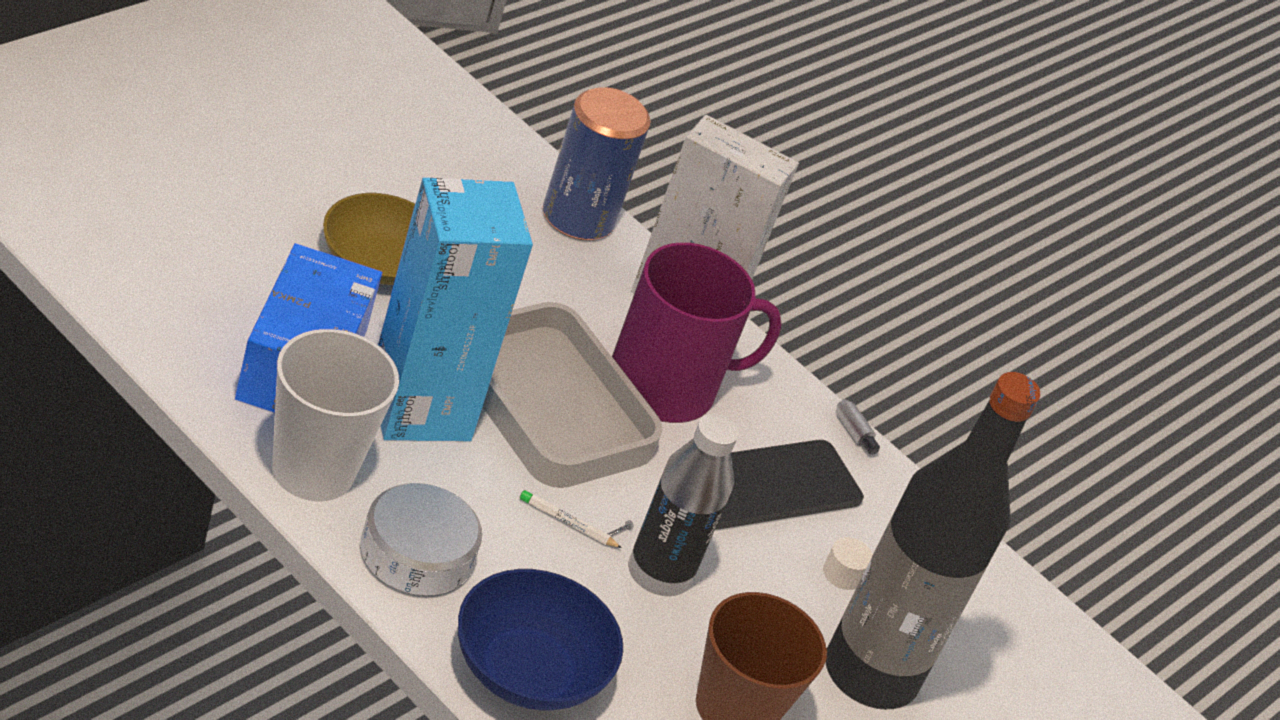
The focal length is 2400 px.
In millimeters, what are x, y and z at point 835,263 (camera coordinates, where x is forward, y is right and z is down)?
(3599, 293, -145)

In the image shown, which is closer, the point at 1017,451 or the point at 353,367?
the point at 353,367

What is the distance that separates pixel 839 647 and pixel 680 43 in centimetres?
226.3

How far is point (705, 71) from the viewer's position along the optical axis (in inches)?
152.43

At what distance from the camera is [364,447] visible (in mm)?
1745

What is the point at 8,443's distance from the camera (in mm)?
2445

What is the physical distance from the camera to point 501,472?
6.058 feet

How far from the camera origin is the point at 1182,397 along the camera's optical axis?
3.589 m

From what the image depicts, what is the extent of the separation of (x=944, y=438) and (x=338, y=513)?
68.22 inches

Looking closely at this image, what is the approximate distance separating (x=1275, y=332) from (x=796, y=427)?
1999 millimetres

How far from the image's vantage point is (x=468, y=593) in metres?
1.695

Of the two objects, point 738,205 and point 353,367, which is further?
point 738,205

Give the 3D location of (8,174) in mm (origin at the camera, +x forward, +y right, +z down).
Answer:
(1941, -511, -150)

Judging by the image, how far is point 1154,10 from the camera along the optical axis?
4395mm

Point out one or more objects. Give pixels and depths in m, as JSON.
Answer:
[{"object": "bottle", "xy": [930, 558], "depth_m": 1.668}, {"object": "cup", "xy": [760, 653], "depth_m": 1.742}]

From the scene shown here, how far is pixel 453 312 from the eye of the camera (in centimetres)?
175.6

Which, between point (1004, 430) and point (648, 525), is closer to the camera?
point (1004, 430)

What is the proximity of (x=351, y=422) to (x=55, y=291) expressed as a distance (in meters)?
0.308
